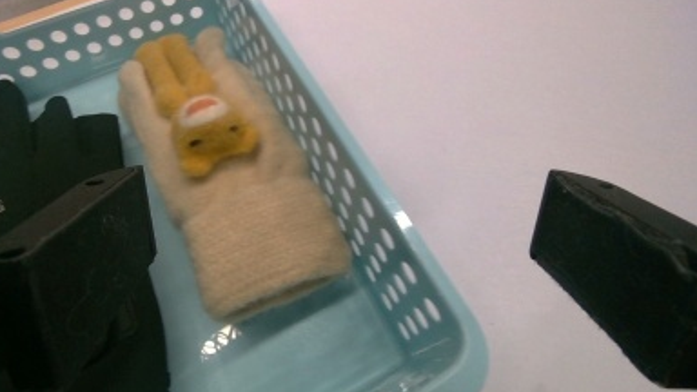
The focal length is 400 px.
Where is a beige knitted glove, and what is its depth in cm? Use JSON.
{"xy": [245, 216], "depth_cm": 18.2}
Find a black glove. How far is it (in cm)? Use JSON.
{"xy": [13, 147], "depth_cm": 21.6}
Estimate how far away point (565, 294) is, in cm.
20.9
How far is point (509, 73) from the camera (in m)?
0.281
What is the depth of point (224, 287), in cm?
16.8
